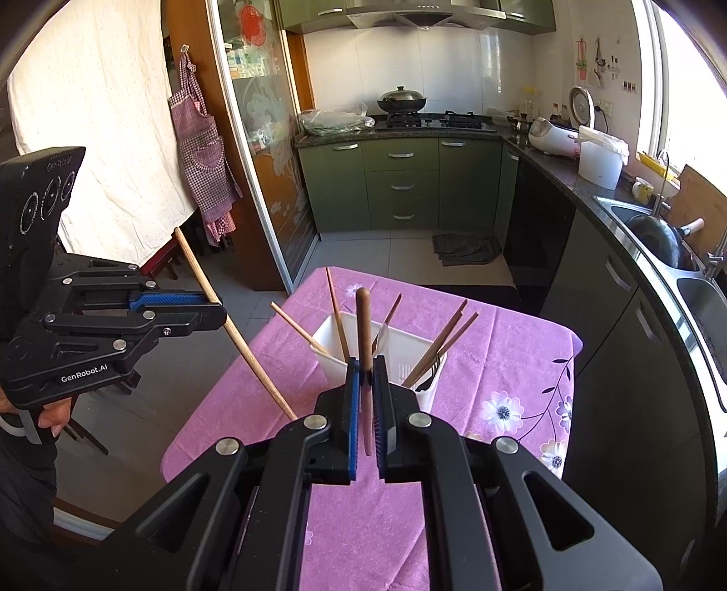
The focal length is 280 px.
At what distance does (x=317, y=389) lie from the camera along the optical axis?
1.433ft

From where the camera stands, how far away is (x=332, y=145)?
5.002ft

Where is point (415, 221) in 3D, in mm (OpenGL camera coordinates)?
(375, 539, -1855)

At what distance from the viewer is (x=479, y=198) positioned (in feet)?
5.38

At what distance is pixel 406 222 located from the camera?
6.160ft

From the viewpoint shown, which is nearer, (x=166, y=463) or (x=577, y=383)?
(x=166, y=463)

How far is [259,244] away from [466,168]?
1311 mm

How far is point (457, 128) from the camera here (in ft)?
4.55

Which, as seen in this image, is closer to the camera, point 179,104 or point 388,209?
point 179,104

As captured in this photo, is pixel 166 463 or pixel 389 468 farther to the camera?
pixel 166 463

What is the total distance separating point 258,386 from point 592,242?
977 mm

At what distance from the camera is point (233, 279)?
6.247 feet

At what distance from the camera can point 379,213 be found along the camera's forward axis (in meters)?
1.85

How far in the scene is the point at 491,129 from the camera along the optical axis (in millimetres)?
1392

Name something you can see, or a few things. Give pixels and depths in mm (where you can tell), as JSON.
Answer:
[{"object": "pan", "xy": [402, 100], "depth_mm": 1389}, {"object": "holder", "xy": [334, 368], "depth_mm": 305}, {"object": "pale chopstick", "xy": [254, 364]}]

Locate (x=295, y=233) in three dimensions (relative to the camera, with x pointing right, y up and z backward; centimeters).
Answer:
(-41.1, 41.2, -168.3)

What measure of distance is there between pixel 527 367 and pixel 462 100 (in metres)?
2.04

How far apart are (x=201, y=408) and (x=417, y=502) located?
15.58 inches
